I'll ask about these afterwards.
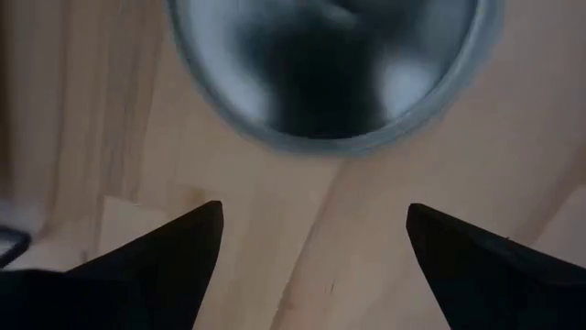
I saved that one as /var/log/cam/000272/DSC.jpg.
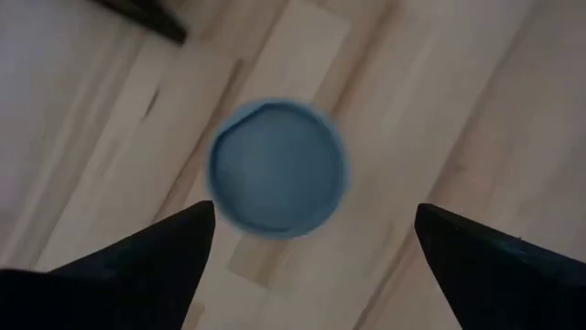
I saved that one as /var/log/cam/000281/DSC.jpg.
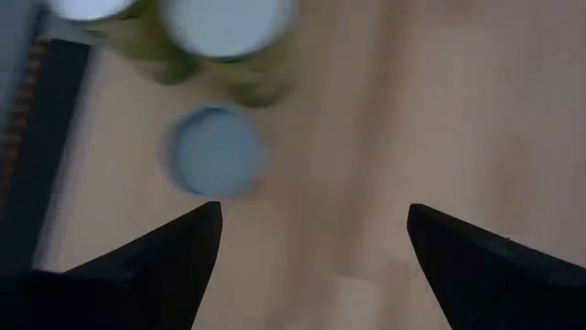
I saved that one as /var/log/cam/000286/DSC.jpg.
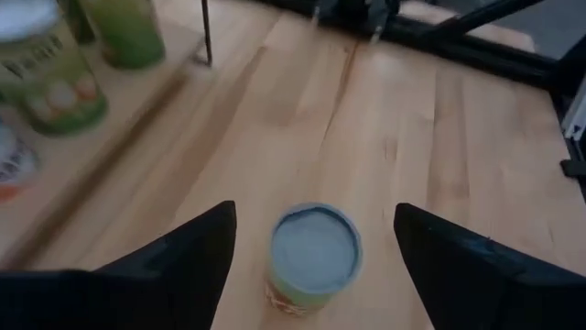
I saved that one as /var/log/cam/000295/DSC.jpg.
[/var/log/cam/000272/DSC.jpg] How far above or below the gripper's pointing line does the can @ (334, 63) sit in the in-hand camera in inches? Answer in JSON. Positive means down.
{"down_in": -2.1}

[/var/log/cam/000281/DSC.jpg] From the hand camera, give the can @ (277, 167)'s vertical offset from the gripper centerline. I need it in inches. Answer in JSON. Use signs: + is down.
{"down_in": -0.4}

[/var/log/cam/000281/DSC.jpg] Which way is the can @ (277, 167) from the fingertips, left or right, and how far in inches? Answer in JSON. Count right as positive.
{"right_in": -0.7}

